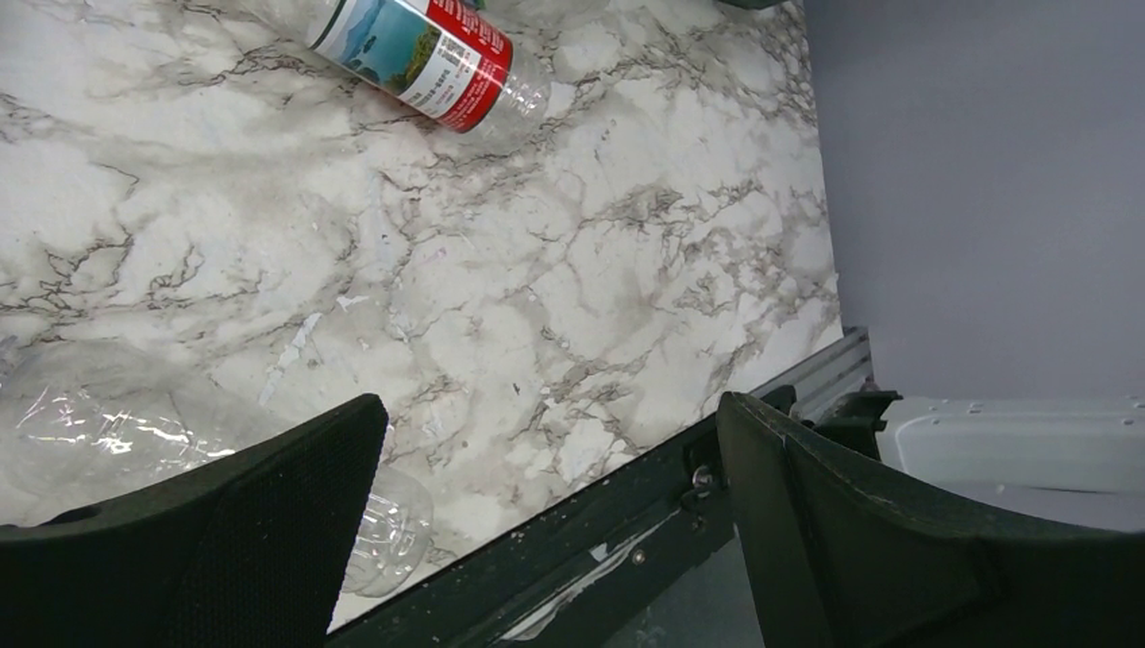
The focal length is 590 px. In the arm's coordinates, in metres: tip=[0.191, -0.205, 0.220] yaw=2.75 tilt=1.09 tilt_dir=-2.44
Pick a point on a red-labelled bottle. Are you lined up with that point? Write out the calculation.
Red-labelled bottle: at (421, 51)
Spot straight below the gripper: (293, 375)
Error right in the image ≈ 0.043 m
Error up in the image ≈ 0.167 m
Image right, in the arm's axes = (cos(yaw), sin(yaw)) = (cos(2.75), sin(2.75)) = (-0.924, 0.382)
Image up, in the arm's axes = (-sin(yaw), cos(yaw)) = (-0.382, -0.924)
Move = error right × image right + error up × image up = 0.043 × (-0.924, 0.382) + 0.167 × (-0.382, -0.924) = (-0.104, -0.138) m
Target = tip + move = (0.191, -0.205) + (-0.104, -0.138) = (0.087, -0.343) m
Length of the move = √((-0.104)² + (-0.138)²) = 0.173 m
Lined up (within 0.02 m)? 0.173 ≥ 0.02, so no
